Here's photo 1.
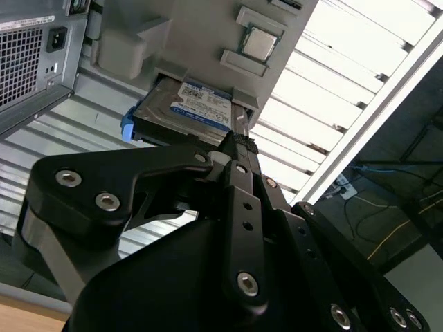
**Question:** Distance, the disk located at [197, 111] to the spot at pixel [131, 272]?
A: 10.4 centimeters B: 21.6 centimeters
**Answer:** B

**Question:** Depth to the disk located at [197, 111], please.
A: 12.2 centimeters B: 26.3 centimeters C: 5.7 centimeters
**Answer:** B

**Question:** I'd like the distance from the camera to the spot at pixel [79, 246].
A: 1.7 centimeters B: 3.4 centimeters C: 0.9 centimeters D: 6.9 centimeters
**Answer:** D

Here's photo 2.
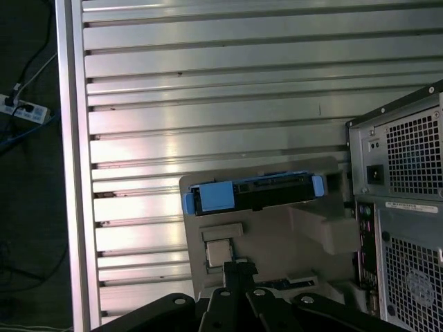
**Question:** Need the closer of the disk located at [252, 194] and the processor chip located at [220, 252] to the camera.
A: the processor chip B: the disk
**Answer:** B

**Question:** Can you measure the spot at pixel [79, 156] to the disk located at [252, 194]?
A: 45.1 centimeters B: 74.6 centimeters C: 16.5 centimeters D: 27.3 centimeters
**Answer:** D

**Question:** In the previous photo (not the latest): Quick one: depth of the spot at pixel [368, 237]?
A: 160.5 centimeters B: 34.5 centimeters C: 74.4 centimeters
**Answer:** A

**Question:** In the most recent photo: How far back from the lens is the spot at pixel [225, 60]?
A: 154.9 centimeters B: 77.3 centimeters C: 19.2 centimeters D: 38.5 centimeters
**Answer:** D

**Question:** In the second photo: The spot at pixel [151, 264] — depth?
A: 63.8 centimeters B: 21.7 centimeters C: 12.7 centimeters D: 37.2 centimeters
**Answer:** D

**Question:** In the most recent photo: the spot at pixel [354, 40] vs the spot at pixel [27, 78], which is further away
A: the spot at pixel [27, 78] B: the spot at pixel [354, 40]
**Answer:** A

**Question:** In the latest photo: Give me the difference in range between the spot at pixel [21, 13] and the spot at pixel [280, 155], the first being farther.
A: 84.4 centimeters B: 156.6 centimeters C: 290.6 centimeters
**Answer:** A

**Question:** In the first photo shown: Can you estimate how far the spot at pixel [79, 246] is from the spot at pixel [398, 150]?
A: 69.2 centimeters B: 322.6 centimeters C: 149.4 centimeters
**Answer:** C

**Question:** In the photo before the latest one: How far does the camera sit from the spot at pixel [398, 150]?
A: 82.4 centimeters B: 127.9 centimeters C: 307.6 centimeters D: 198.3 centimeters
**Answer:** B

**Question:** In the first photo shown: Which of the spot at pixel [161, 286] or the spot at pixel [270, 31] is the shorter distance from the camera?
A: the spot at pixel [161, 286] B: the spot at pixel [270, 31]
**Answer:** A

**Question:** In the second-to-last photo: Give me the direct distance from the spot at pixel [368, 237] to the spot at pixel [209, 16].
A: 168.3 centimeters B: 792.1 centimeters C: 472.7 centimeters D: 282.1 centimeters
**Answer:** A

